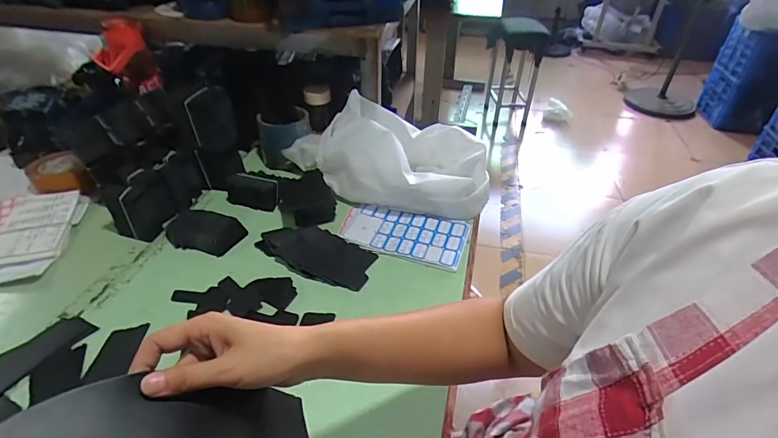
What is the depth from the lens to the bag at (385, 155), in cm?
82.8
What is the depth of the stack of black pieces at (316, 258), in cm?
69.3
